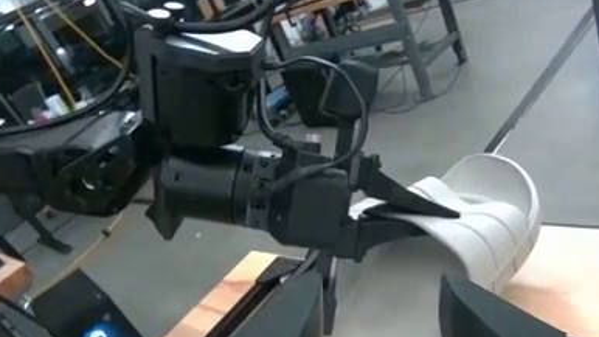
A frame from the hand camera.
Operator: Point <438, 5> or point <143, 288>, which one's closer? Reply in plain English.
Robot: Closer: point <143, 288>
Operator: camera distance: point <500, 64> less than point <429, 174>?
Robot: no
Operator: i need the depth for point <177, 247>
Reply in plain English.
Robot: Maybe 3.24 m.
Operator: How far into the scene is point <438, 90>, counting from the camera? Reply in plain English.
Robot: I'd say 3.53 m.
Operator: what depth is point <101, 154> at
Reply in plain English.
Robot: The camera is 0.34 m from point <101, 154>.
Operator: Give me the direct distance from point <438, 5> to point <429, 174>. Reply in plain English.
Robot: 1.70 m or so.
